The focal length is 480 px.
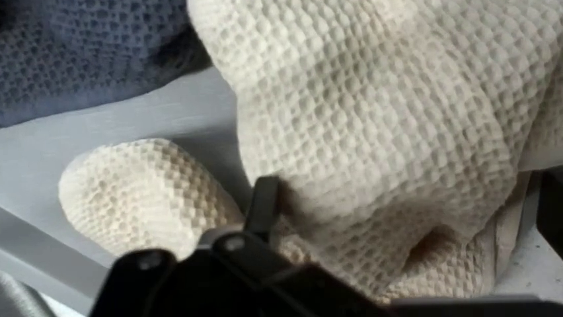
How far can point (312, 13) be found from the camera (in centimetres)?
15.2

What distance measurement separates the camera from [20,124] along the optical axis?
0.779ft

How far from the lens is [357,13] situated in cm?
15.3

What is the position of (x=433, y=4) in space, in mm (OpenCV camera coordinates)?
(48, -48, 147)

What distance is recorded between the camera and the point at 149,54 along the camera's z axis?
181 mm

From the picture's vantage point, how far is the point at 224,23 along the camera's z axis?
0.508 feet

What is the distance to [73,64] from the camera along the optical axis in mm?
219

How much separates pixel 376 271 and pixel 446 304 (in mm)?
74

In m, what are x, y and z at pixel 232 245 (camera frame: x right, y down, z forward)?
(-0.011, 0.020, 0.112)

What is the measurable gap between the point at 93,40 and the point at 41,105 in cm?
6.3

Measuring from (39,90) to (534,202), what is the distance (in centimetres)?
23.0

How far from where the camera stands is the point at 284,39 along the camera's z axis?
0.489 feet

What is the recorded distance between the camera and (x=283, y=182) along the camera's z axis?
151 mm

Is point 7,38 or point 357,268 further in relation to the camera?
point 7,38

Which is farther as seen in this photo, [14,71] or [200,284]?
[14,71]

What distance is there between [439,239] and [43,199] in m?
0.19

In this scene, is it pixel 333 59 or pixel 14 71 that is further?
pixel 14 71
